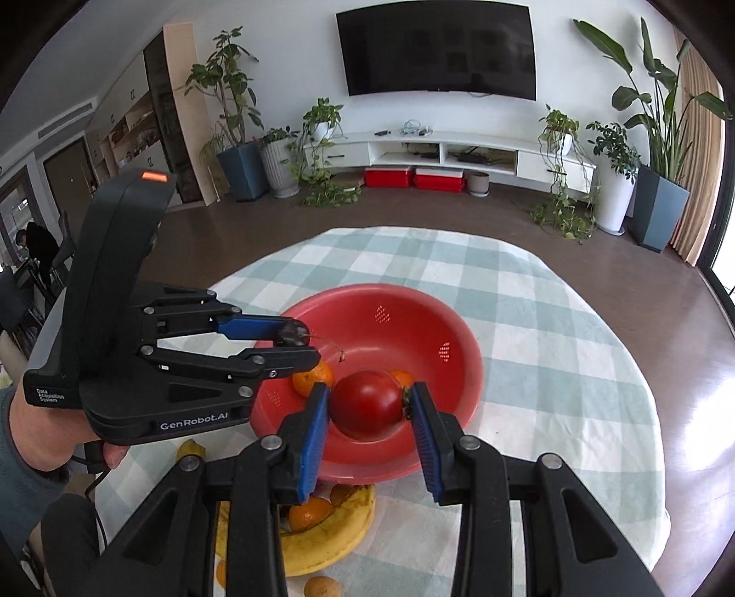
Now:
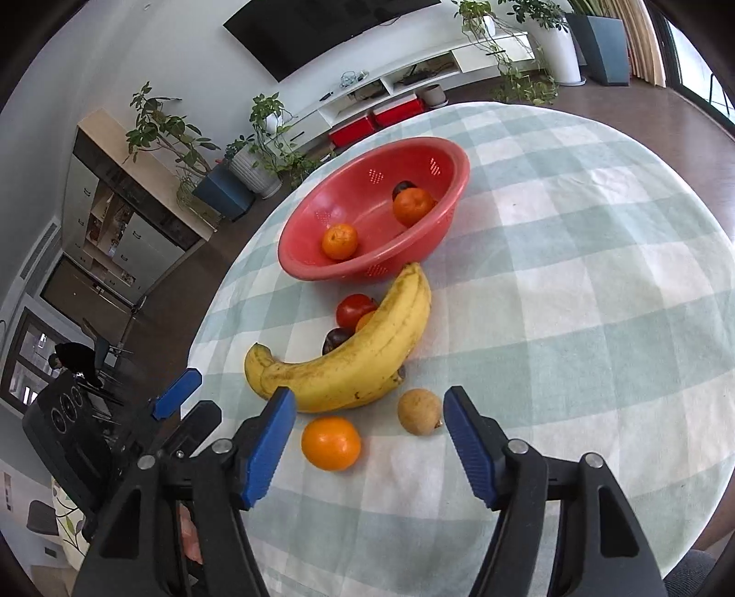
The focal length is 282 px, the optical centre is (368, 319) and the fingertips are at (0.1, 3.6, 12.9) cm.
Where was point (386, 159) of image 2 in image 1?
[400, 306]
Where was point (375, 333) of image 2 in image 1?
[310, 552]
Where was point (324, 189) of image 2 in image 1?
[324, 303]
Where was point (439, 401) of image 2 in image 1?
[341, 594]
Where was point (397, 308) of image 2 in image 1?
[336, 540]
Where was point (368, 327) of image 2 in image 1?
[305, 541]
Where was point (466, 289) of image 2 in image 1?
[407, 509]
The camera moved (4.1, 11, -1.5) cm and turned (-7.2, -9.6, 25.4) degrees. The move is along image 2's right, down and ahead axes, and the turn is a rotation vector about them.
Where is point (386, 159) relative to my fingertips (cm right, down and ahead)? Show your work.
Same point in image 1: (400, 306)
Lens distortion: too large to triangulate
Estimated depth ≈ 27.7 cm
Right of the camera ≈ 1.9 cm
Down from the camera ≈ -17.8 cm
Offset = (right, down, depth) − fingertips = (1.9, -17.8, 27.7) − (0.1, 3.6, 12.9) = (1.8, -21.4, 14.8) cm
Would closing now pinch that exact spot? no
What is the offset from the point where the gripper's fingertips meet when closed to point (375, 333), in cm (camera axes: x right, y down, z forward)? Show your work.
Same point in image 1: (310, 552)
Lens distortion: too large to triangulate
Estimated depth ≈ 15.1 cm
Right of the camera = (x − centre x) × depth / focal length = (375 − 368) × 15.1 / 282 = 0.4 cm
Down from the camera = (y − centre y) × depth / focal length = (333 − 319) × 15.1 / 282 = 0.7 cm
Offset = (right, down, depth) − fingertips = (0.4, 0.7, 15.1) − (0.1, 3.6, 12.9) = (0.3, -2.9, 2.2) cm
Would closing now pinch that exact spot? no
